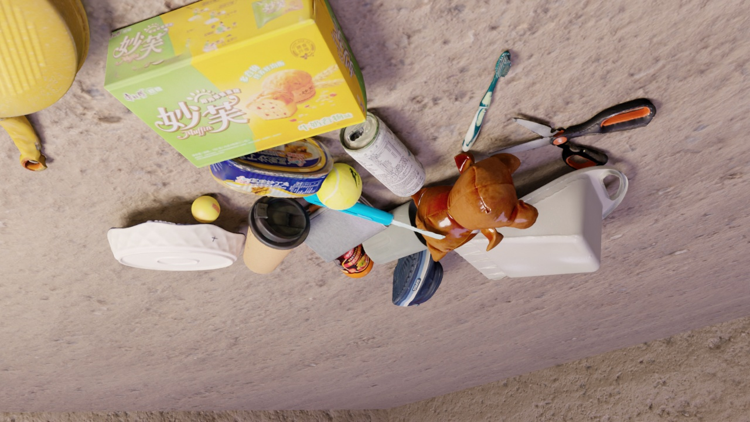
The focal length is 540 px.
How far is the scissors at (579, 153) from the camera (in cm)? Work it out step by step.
Opposite edges: (489, 154), (655, 107)
True span parallel to the image plane: about 24.4 cm
Span in the image = sqrt((655 - 489)^2 + (154 - 107)^2) = 173 px
Distance = focal length * true span / span in the image = 540 * 24.4 / 173 = 76.2 cm
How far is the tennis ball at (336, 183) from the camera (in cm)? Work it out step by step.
Opposite edges: (353, 167), (329, 208)
True span parallel to the image plane: about 6.6 cm
Span in the image = sqrt((353 - 329)^2 + (208 - 167)^2) = 48 px
Distance = focal length * true span / span in the image = 540 * 6.6 / 48 = 74.2 cm
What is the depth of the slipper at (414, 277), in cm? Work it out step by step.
Opposite edges: (417, 252), (417, 305)
True span parallel to the image plane: about 10.5 cm
Span in the image = 305 - 252 = 53 px
Distance = focal length * true span / span in the image = 540 * 10.5 / 53 = 107.0 cm
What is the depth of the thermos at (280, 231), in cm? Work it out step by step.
Opposite edges: (268, 197), (268, 273)
True span parallel to the image plane: about 11.8 cm
Span in the image = 273 - 197 = 76 px
Distance = focal length * true span / span in the image = 540 * 11.8 / 76 = 83.8 cm
